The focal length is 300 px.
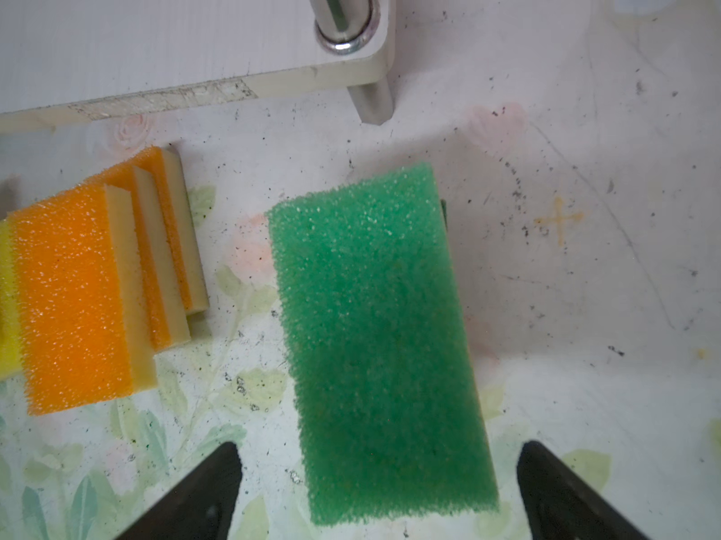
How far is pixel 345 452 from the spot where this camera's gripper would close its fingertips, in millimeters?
36

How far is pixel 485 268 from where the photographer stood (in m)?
0.18

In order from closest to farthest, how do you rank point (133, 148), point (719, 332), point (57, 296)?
point (719, 332) < point (57, 296) < point (133, 148)

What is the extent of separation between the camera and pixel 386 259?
0.13 m

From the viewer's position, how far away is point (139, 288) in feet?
0.62

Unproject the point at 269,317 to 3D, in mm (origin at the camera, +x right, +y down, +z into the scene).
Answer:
(-63, 32, 216)

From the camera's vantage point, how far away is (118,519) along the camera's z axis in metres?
0.24

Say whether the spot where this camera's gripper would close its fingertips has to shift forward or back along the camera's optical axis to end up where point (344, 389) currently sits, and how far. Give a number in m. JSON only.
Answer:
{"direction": "forward", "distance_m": 0.034}

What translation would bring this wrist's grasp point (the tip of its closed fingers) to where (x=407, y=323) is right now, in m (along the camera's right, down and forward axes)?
(0.014, -0.034, 0.031)

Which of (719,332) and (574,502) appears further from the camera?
(719,332)

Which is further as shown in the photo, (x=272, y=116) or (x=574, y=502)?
(x=272, y=116)

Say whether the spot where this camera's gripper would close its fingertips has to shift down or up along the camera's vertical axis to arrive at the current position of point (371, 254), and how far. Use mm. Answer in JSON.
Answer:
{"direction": "up", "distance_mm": 61}

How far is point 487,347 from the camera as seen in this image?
0.17m

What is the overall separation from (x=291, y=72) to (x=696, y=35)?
0.22 m

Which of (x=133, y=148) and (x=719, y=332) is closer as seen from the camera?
(x=719, y=332)

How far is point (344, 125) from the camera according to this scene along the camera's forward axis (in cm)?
21.4

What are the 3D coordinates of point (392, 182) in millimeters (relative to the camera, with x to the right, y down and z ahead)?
(14, -35, 131)

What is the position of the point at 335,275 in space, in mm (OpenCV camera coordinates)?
(-10, 3, 132)

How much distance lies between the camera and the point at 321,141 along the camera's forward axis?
0.22 metres

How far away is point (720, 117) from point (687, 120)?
0.01 metres

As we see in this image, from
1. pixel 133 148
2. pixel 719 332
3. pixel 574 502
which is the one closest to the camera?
pixel 574 502

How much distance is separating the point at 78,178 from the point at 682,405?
1.488 feet

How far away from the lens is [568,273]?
0.547 ft

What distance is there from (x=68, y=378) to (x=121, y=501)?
12.8 centimetres

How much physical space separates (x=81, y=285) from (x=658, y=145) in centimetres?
32.9

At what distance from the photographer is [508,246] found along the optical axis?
0.581ft

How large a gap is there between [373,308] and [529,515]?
3.17 inches
